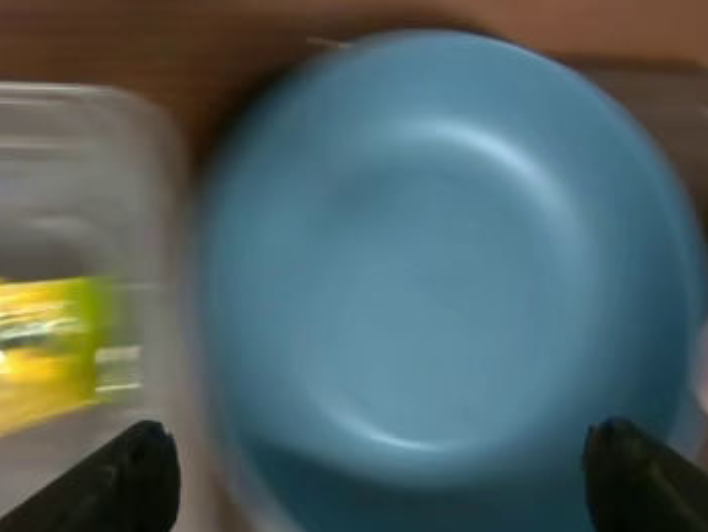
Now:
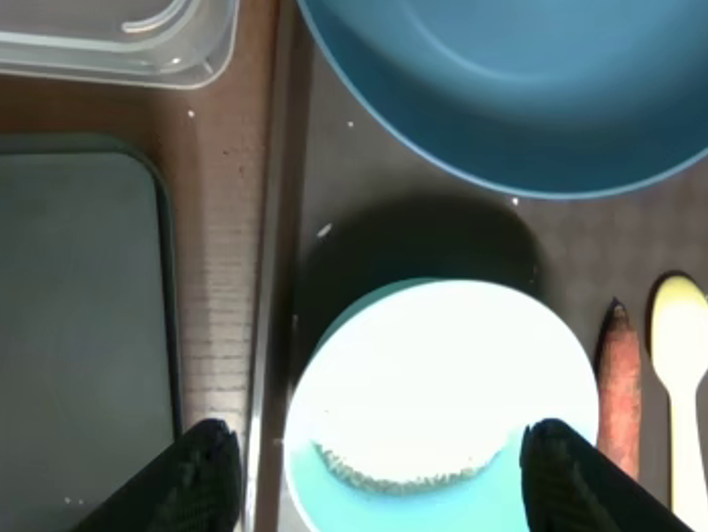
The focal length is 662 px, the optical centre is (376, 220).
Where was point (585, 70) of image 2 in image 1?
[513, 417]
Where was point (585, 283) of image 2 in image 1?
out of view
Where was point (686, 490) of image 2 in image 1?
out of view
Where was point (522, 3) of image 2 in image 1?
[441, 371]
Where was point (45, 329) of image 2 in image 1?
out of view
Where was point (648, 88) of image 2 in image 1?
[575, 427]
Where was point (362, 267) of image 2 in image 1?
out of view
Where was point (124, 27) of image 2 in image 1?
hidden
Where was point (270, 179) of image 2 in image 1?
out of view
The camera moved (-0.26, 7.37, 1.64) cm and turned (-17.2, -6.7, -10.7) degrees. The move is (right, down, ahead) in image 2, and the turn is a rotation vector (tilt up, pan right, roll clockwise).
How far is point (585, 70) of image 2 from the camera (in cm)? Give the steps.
Same point in image 1: (513, 417)
Lens distortion: small
Without the rotation = (513, 417) rotated by (17.2, 6.7, 10.7) degrees = (567, 245)
Shift in y = 245 - 70 = 175 px
Pixels from centre = 245 - 220 = 25 px
Depth = (focal length * move down - pixels from centre * move ahead) / shift = (662 * 7.37 - 25 * 1.64) / 175 = (4878.94 - 41) / 175 = 4837.94 / 175 = 27.6 cm
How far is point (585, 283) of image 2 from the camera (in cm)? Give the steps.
Same point in image 1: out of view, so can't triangulate
Depth ~ 29.4 cm
